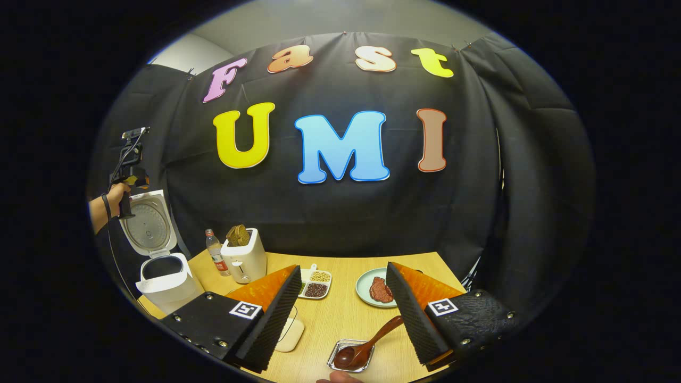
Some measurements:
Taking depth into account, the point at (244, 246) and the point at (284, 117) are 58.4 centimetres apart.
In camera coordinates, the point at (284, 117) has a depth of 61.0 centimetres.
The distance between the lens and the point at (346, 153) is 62.8 centimetres.
